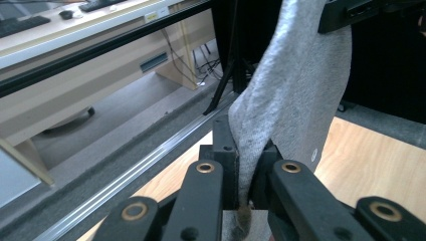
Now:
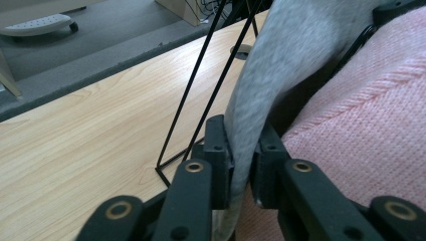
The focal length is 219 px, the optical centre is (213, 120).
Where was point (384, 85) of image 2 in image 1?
out of view
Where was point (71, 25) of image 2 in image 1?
[89, 110]
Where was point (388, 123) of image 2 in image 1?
out of view
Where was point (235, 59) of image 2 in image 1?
hidden
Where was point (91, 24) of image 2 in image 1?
[105, 105]
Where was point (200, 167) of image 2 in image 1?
on the gripper
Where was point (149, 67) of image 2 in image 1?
[164, 178]
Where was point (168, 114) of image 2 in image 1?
hidden
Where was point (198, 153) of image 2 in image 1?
on the gripper
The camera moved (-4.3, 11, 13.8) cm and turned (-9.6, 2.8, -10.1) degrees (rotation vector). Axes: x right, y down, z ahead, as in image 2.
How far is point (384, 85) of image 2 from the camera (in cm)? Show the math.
Same point in image 1: out of view, so can't triangulate
Depth ≈ 7.3 cm
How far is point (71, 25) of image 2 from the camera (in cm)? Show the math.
Same point in image 1: (89, 110)
Lens distortion: small
Without the rotation = (89, 110) rotated by (9.6, -2.8, 10.1) degrees = (78, 48)
Shift in y = 48 − 25 = 23 px
Pixels from centre = 48 − 120 = -72 px
Depth = (focal length × move down − pixels from centre × move ahead) / shift = (219 × 11 − (-72) × 13.8) / 23 = (2409 − (-993.6)) / 23 = 3402.6 / 23 = 147.9 cm
